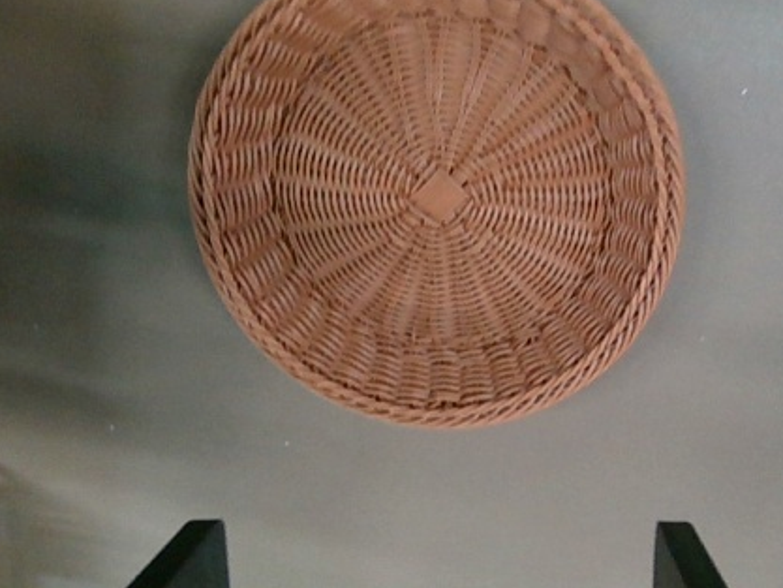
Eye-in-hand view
fingertip move to the basket at column 434, row 171 (centimeters): left: 2.8; up: 8.2; forward: 31.5
